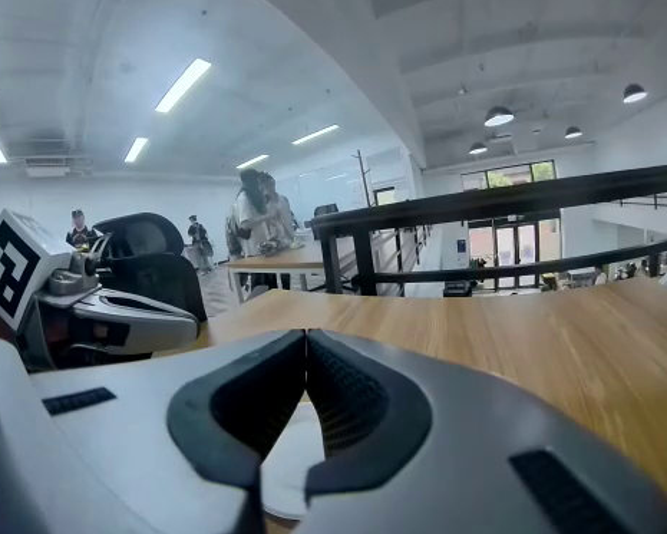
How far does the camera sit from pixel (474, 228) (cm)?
624.1cm
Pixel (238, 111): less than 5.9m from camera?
yes
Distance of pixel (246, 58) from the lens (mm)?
2127mm
